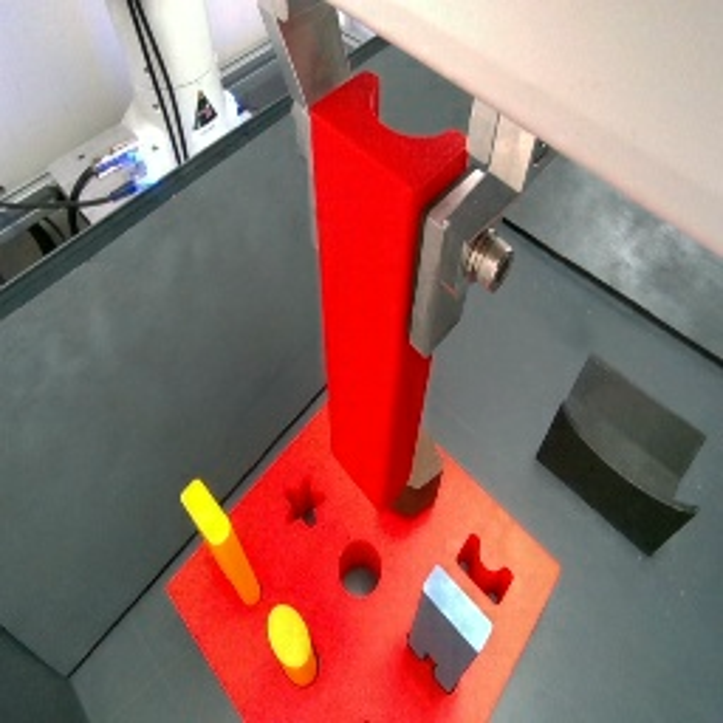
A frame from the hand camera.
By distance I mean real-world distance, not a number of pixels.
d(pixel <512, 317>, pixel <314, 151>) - 18.4 inches
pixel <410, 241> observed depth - 4.7 inches
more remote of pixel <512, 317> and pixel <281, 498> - pixel <512, 317>
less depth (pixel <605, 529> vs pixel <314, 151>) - pixel <314, 151>
